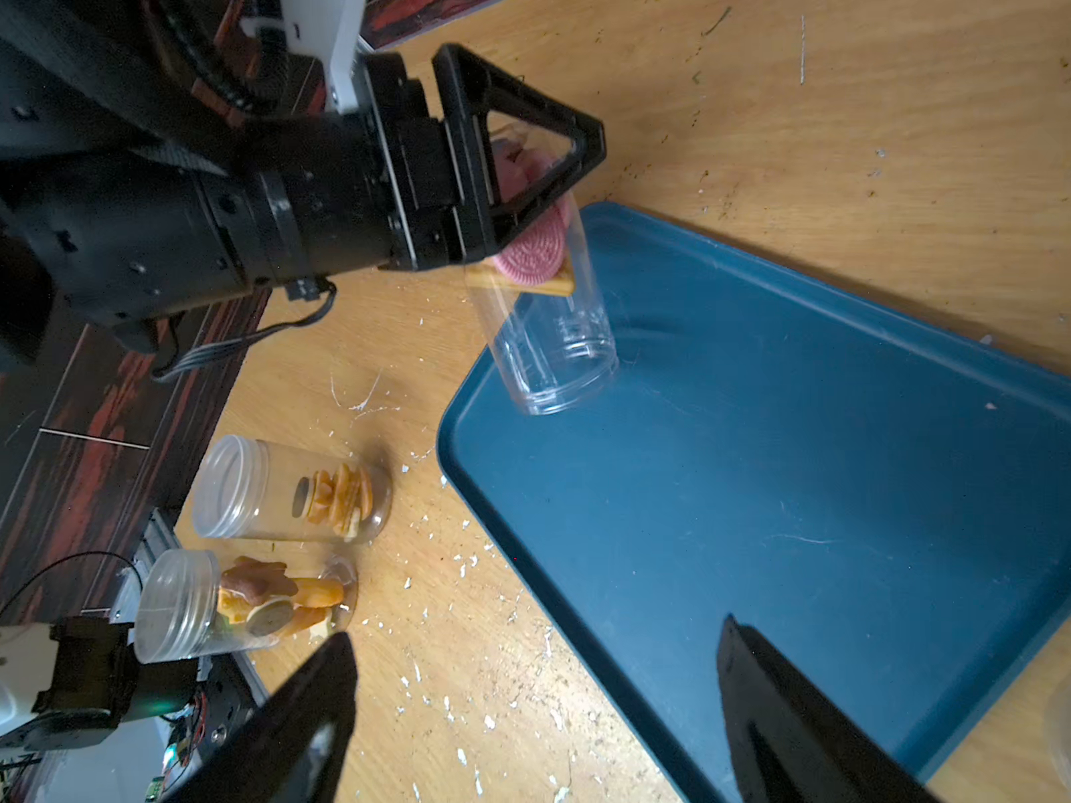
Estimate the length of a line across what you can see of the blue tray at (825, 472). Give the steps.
Actual size ~ 22.3 cm
Edges: (622, 713), (901, 314)
Apparent size = sqrt((901 - 622)**2 + (713 - 314)**2) = 487 px
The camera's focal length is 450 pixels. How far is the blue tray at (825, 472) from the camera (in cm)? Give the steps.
Depth = focal length * actual size / apparent size = 450 * 22.3 / 487 = 20.6 cm
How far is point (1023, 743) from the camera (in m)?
0.157
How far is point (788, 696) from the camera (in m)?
0.074
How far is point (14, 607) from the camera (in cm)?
57.6
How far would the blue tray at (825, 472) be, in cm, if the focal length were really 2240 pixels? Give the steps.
Depth = focal length * actual size / apparent size = 2240 * 22.3 / 487 = 102.6 cm
